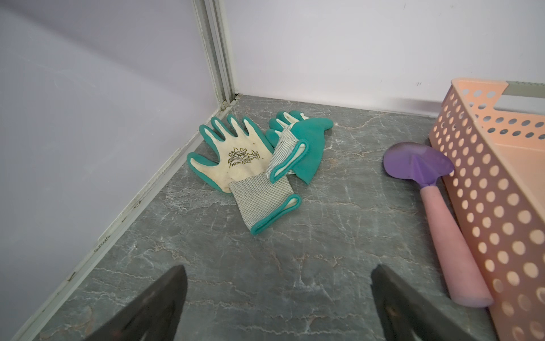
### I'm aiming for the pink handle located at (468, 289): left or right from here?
Right

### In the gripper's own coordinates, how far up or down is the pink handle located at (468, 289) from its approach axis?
2.6 in down

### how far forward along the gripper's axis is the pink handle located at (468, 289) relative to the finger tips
About 1.4 in

